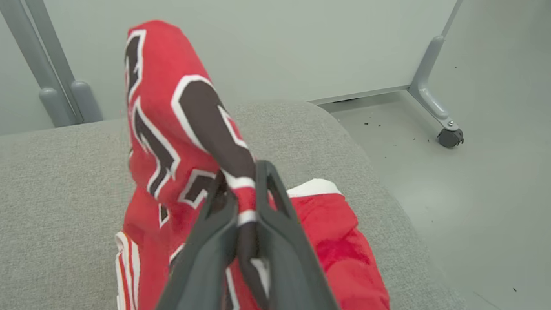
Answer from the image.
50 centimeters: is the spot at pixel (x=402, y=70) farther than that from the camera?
yes

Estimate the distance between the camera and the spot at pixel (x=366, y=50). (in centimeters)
85.6

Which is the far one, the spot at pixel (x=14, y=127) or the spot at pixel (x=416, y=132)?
spot at pixel (x=416, y=132)

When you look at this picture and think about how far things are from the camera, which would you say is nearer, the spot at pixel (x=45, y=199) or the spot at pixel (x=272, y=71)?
spot at pixel (x=45, y=199)

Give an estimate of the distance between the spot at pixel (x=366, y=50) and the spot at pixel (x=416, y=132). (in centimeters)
34.8

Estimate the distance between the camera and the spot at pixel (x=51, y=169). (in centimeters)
32.1

